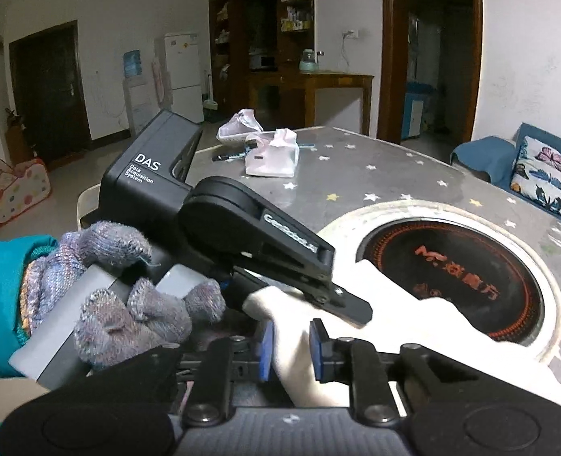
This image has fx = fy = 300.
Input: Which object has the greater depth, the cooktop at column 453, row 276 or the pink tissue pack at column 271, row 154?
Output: the pink tissue pack
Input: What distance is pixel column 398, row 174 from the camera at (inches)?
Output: approximately 21.1in
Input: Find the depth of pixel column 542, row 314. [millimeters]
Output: approximately 226mm
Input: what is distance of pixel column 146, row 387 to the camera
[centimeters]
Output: approximately 5.9cm
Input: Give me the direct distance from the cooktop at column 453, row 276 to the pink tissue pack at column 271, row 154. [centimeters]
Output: approximately 34.4cm
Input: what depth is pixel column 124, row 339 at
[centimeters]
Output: approximately 12.1cm
